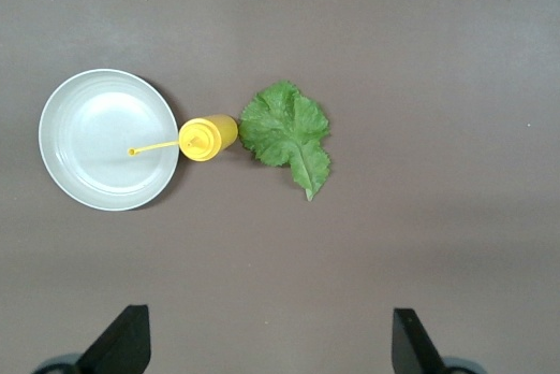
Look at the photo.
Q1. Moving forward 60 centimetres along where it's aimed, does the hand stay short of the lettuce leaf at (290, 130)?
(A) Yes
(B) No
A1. (B)

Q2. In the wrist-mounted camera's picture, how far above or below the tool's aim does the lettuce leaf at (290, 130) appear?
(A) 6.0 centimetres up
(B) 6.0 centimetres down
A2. (A)

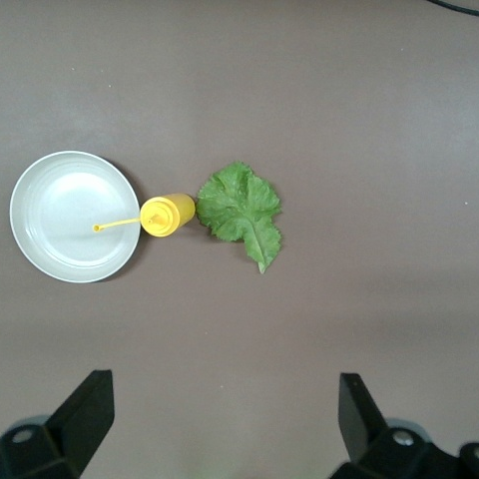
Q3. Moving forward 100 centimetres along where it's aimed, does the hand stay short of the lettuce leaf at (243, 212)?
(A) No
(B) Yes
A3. (A)

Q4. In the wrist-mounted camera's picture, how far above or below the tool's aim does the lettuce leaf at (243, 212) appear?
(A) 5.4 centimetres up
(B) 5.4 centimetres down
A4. (A)

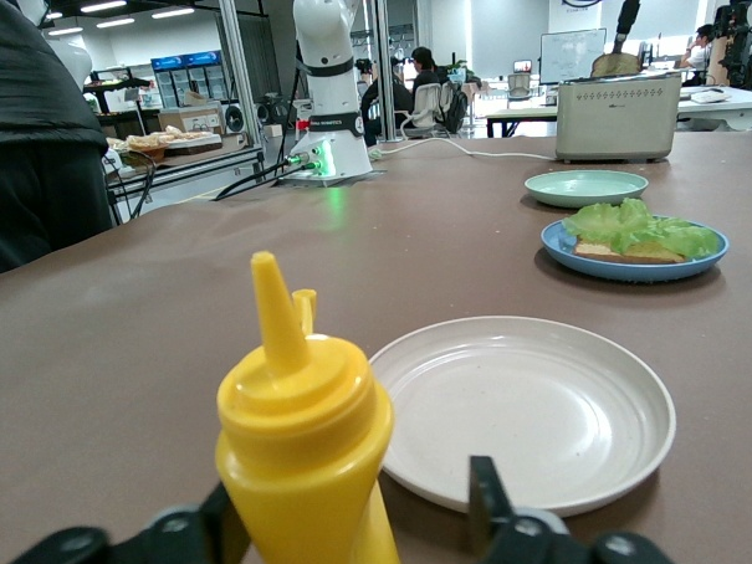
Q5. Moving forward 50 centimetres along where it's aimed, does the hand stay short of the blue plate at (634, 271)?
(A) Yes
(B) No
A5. (B)

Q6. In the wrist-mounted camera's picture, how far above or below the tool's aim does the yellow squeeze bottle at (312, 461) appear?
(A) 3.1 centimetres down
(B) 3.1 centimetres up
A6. (B)

